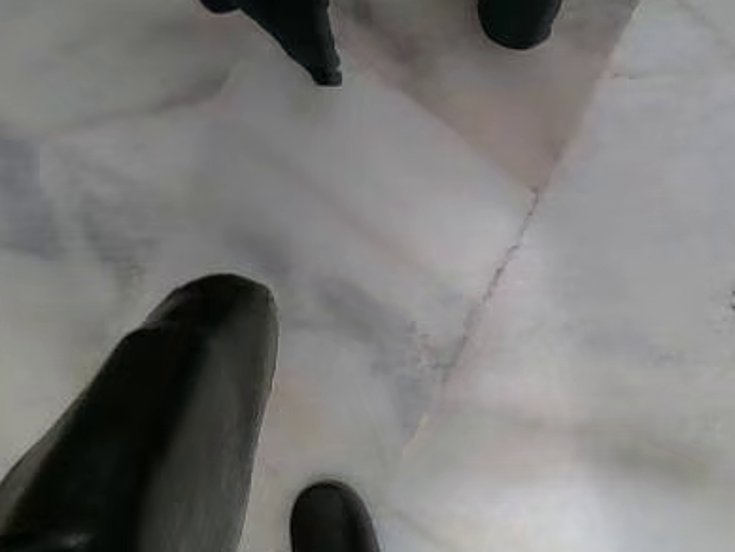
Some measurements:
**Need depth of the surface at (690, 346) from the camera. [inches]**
The camera is 25.8 in from the surface at (690, 346).

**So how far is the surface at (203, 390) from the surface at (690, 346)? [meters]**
Approximately 0.654 m.

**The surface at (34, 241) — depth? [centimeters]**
Its depth is about 73.0 cm.

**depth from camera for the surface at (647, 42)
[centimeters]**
Roughly 68.5 cm.

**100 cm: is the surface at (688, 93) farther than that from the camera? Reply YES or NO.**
NO

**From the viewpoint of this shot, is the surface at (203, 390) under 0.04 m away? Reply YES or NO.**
NO

